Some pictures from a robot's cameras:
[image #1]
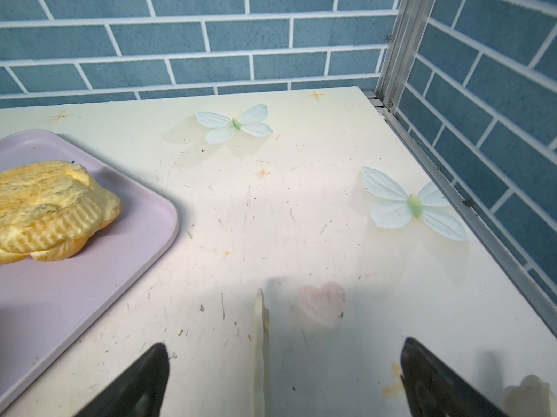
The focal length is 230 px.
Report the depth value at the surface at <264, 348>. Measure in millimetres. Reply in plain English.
Maybe 152 mm.

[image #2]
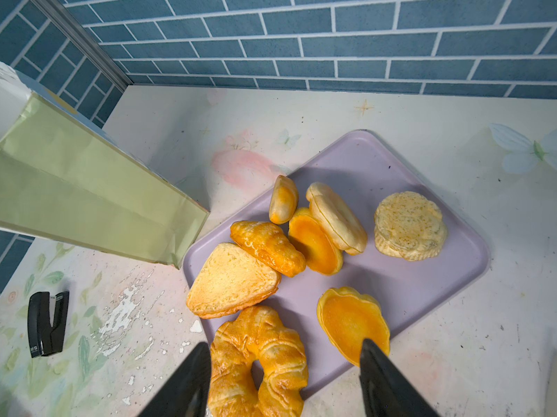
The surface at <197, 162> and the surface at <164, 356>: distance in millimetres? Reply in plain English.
Roughly 334 mm.

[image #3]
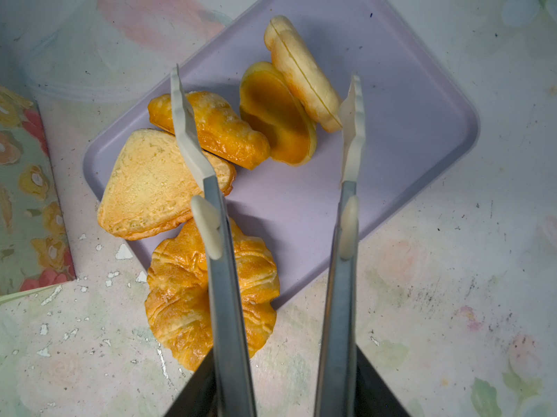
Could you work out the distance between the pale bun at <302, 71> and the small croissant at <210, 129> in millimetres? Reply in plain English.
Roughly 87 mm.

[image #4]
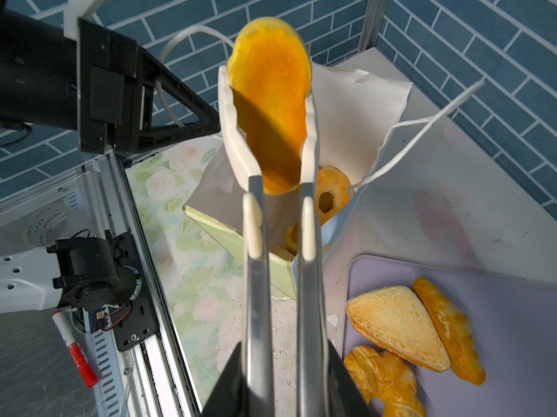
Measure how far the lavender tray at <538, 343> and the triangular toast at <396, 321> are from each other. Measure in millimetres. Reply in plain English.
It's about 241 mm.

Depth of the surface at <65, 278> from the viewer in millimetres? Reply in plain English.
294 mm from the camera.

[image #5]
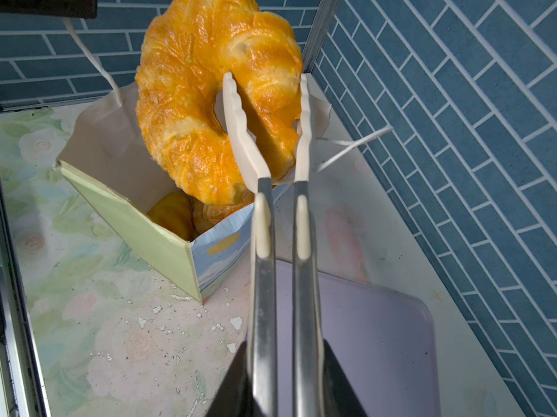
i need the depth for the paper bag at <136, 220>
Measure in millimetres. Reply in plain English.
It's about 184 mm away.

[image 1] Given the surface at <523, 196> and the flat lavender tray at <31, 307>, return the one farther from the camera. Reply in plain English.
I think the surface at <523, 196>.

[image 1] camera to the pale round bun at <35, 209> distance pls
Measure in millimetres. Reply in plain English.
I'd estimate 155 mm.

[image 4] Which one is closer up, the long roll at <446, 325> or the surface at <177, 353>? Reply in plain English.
The long roll at <446, 325>, by the look of it.

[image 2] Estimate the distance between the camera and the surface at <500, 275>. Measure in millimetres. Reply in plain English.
286 mm from the camera.

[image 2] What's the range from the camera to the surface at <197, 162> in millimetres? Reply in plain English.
Approximately 495 mm.

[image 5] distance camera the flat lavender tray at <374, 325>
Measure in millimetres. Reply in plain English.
455 mm.

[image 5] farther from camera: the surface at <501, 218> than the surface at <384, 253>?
No.

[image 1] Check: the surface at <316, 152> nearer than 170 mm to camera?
No.

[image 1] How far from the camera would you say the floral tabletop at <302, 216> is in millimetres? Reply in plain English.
I'd estimate 225 mm.

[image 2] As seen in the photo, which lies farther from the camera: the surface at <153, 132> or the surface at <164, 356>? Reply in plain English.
The farther one is the surface at <153, 132>.

